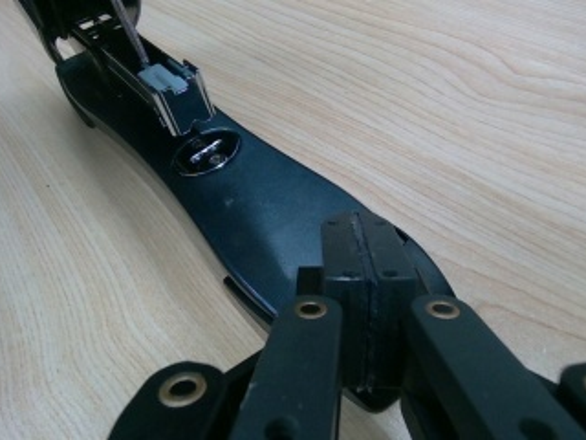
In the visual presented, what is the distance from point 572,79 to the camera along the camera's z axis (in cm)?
17.3

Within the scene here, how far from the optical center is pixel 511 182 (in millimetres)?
143

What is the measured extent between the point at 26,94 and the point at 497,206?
0.866ft

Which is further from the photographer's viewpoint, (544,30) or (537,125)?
(544,30)

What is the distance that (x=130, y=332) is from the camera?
5.19 inches

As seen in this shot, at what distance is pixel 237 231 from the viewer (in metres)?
0.131

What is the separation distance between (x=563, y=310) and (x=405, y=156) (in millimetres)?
79

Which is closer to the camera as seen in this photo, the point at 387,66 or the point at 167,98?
the point at 167,98

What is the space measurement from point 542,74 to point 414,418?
18.0 centimetres

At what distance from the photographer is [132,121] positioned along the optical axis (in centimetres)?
17.1

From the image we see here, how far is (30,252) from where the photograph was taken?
0.532 feet

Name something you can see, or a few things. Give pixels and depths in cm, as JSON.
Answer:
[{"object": "black stapler", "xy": [246, 206], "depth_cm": 13.7}]

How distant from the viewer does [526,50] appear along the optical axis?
7.60 inches

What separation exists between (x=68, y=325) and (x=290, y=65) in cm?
16.3

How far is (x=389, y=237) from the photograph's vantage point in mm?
85

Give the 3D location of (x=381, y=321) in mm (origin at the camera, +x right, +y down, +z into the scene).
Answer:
(16, 19, 73)

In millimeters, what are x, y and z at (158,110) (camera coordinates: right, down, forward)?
(-47, -39, 144)

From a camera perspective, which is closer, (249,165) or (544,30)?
(249,165)
